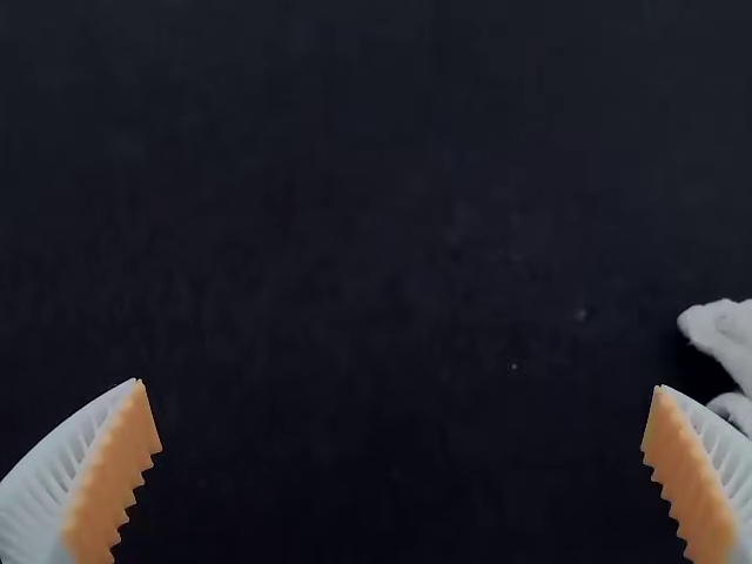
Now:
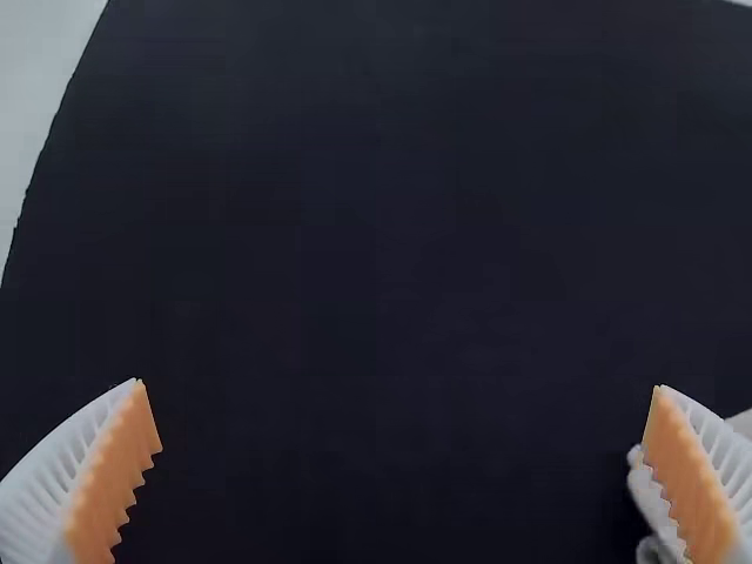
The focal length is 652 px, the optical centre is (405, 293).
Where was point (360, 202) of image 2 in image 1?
[329, 26]
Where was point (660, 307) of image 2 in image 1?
[675, 151]
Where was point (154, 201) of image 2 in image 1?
[98, 41]
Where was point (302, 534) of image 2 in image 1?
[260, 412]
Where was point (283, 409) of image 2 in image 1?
[236, 255]
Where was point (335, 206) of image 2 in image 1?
[301, 30]
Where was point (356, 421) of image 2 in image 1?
[325, 266]
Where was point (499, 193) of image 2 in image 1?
[488, 20]
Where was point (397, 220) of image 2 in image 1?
[372, 43]
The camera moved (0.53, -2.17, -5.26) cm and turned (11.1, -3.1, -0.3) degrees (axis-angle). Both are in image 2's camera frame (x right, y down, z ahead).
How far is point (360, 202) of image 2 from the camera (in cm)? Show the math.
In image 1: (329, 26)
Lens distortion: too large to triangulate
Depth ≈ 37.9 cm
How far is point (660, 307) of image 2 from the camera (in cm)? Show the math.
In image 1: (675, 151)
Lens distortion: too large to triangulate
Depth ≈ 34.8 cm
